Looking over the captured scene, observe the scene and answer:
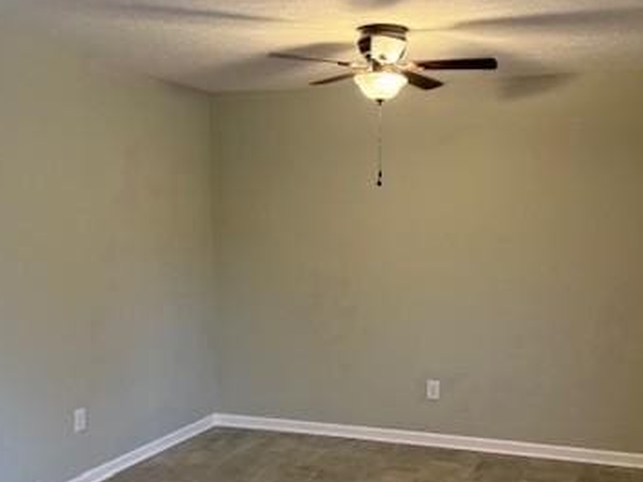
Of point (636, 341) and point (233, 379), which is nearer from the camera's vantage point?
point (636, 341)

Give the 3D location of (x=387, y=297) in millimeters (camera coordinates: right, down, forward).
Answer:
(444, 378, 5204)

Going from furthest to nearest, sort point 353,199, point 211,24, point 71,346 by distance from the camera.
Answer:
1. point 353,199
2. point 71,346
3. point 211,24

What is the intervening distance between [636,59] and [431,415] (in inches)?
99.1

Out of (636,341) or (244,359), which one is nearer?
(636,341)

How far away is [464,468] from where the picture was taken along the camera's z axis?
466 centimetres

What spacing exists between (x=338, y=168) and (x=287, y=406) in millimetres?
1706

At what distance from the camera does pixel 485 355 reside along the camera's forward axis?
4.96 m

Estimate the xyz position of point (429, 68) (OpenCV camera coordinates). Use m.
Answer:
(0.48, -0.75, 3.48)

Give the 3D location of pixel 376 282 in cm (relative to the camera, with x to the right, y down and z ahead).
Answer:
(37, 28, 523)

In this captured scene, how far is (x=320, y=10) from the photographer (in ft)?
10.9

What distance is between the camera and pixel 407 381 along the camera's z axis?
5.18m

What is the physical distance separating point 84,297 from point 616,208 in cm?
312

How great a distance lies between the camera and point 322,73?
4792 millimetres

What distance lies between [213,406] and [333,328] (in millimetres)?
1094

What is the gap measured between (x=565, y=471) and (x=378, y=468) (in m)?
1.12

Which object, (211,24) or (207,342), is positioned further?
(207,342)

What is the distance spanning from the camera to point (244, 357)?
5625mm

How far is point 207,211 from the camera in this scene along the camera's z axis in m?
5.59

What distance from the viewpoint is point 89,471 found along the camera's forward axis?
445cm

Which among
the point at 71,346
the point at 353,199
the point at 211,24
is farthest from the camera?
the point at 353,199

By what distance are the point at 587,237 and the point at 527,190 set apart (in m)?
0.46

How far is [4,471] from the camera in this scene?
3.90 meters
